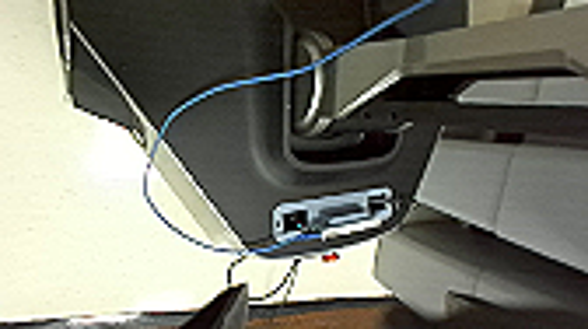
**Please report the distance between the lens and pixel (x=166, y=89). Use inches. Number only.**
14.1

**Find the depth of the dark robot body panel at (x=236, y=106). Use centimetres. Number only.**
39.0

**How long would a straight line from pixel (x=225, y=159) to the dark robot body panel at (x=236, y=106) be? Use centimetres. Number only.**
6.6

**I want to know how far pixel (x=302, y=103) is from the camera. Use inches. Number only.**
14.8

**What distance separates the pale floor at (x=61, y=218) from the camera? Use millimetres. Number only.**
619

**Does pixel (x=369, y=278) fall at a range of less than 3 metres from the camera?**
yes

